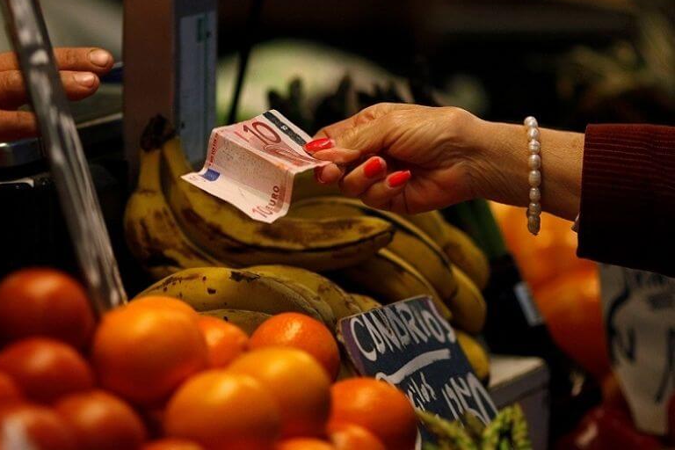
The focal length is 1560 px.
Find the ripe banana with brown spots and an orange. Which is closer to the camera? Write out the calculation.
Ripe banana with brown spots: at (232, 292), depth: about 112.0 cm
Orange: at (148, 352), depth: about 83.9 cm
Compare the depths: 83.9 < 112.0
Answer: orange
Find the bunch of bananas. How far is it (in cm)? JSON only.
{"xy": [296, 246], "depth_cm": 121.8}
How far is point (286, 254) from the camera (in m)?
1.217
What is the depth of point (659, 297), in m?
1.314
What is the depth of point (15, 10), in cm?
87.4
